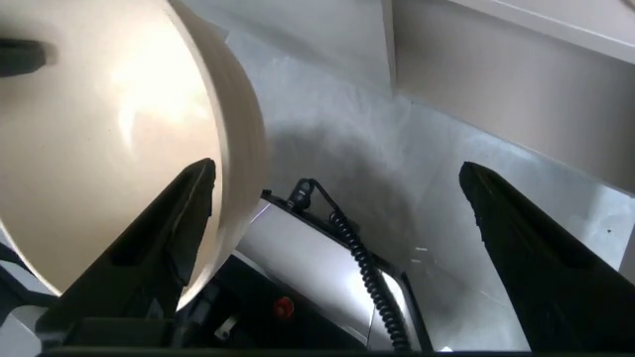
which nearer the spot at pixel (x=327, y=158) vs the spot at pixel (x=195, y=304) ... the spot at pixel (x=195, y=304)
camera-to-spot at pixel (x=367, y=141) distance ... 64.5 cm
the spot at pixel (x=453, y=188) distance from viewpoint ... 60.2 cm
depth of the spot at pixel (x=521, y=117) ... 45.8 cm
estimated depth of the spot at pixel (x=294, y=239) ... 44.6 cm
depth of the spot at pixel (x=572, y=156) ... 43.8 cm
